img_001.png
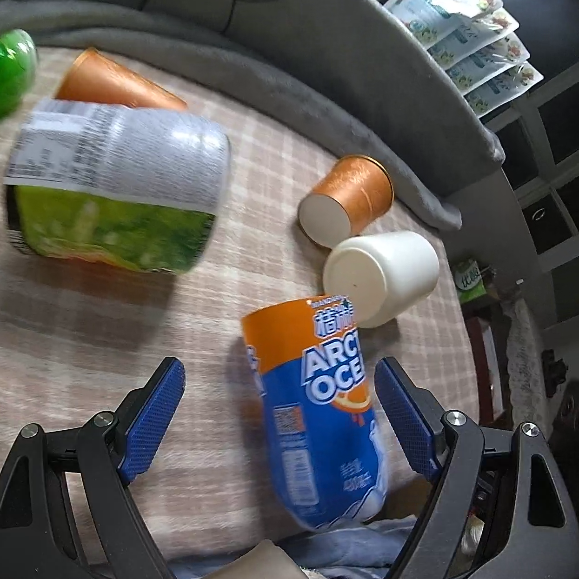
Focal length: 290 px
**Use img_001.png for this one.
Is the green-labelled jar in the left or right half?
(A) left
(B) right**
A

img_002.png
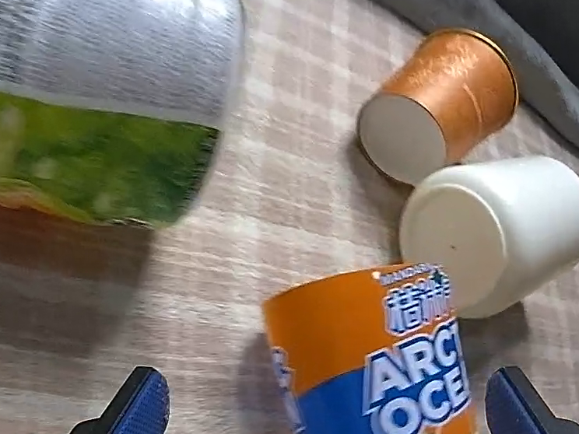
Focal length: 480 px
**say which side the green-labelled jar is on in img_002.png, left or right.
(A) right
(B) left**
B

